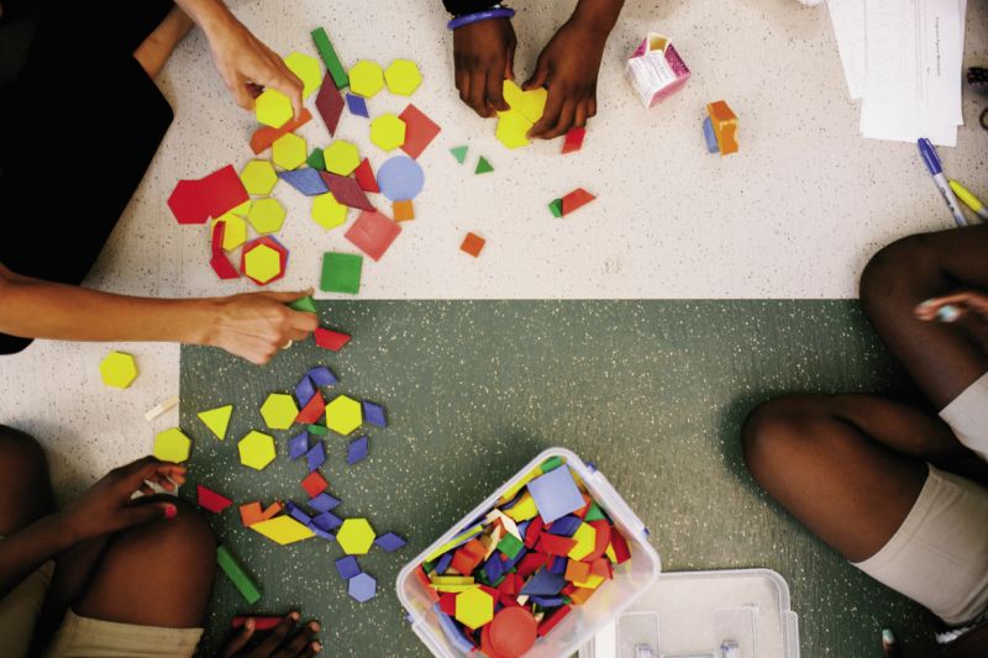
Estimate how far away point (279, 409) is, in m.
1.029
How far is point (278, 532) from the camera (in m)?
1.012
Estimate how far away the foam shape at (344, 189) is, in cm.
105.4
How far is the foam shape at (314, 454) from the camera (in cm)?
102.6
